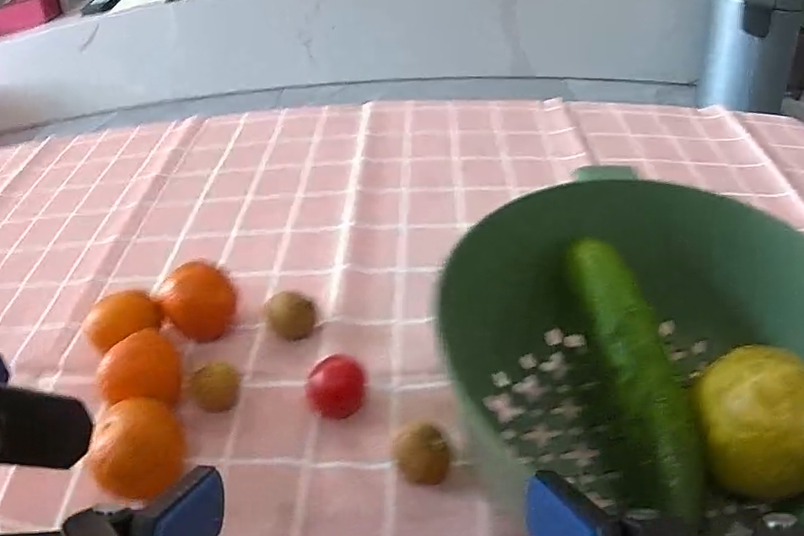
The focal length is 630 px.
Facing the camera, which way do I nudge the small brown fruit at column 422, row 455 so it gets nearer the colander at column 726, row 276, my right or left?
left
Which side, left or right, should the arm veer to deliberately nudge the colander at column 726, row 276?
right
To crop the small brown fruit at column 422, row 455 out of the photo while keeping the colander at column 726, row 276, which edge should you trim from: bottom or top?
bottom
